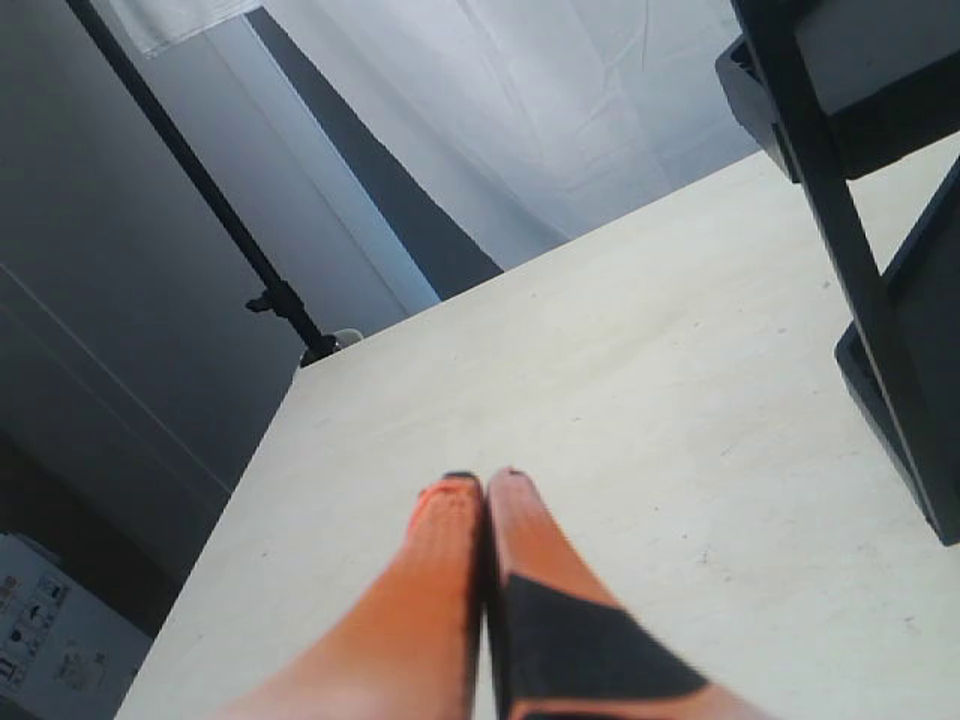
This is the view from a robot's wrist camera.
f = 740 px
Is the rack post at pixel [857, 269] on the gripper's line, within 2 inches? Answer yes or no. no
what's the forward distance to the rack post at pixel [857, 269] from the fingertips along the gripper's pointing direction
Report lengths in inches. 5.4
